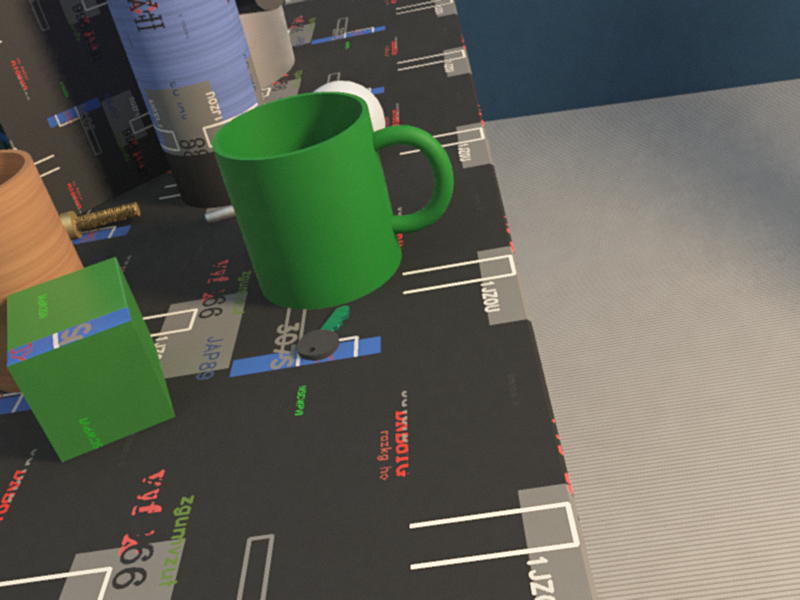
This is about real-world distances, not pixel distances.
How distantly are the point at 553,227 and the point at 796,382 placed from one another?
31.62 inches

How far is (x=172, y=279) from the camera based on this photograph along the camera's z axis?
0.51 m

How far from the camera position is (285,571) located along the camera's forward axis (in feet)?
1.01

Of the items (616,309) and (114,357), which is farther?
(616,309)

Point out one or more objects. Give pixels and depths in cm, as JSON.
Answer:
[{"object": "box", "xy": [85, 359], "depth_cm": 36.5}, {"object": "bolt", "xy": [96, 219], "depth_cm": 57.3}]

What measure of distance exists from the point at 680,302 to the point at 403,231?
1.54 metres

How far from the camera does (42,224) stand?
412mm

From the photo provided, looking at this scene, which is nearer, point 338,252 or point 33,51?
point 338,252

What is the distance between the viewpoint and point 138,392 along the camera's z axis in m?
0.38

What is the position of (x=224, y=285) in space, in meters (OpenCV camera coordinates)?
(-0.101, -0.008, 0.489)

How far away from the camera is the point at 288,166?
403 mm

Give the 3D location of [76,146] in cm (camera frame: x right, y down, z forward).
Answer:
(-22.7, -10.8, 59.6)

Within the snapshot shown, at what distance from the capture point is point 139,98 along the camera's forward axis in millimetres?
615

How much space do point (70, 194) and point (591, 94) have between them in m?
2.44

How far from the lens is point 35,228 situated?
1.338 feet

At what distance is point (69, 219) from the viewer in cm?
56.7

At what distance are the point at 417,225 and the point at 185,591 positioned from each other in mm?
226

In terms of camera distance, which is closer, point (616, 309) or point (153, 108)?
point (153, 108)
